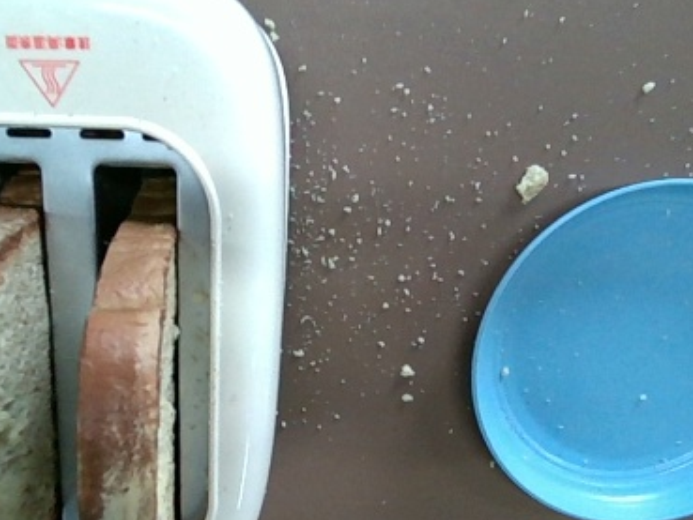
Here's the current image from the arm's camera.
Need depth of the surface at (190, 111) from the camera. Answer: Approx. 21.1 centimetres.
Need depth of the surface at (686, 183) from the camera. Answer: Approx. 37.7 centimetres.
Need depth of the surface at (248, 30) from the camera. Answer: Approx. 22.6 centimetres.
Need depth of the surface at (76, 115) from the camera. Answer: Approx. 20.8 centimetres.
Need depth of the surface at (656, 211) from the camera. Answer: Approx. 39.0 centimetres.
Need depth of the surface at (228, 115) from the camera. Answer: Approx. 21.4 centimetres.
